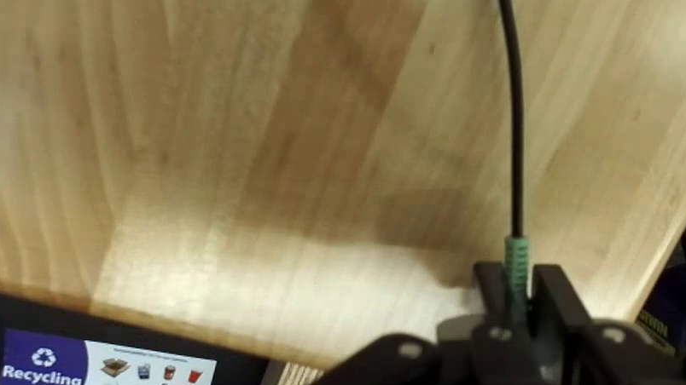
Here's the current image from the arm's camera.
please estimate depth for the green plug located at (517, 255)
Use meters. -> 0.164 m
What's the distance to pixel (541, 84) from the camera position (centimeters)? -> 17.0 cm
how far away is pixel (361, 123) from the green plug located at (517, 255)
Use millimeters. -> 55 mm
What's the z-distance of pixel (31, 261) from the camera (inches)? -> 6.6 in
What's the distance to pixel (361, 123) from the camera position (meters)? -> 0.167 m
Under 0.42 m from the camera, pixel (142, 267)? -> yes
